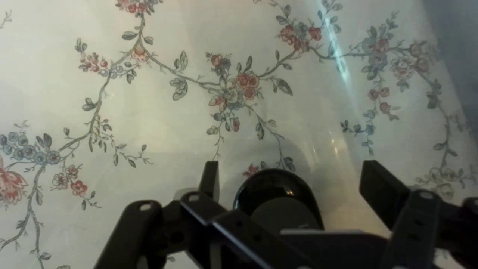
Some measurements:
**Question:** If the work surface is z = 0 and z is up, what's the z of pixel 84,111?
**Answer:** approx. 0.0 centimetres

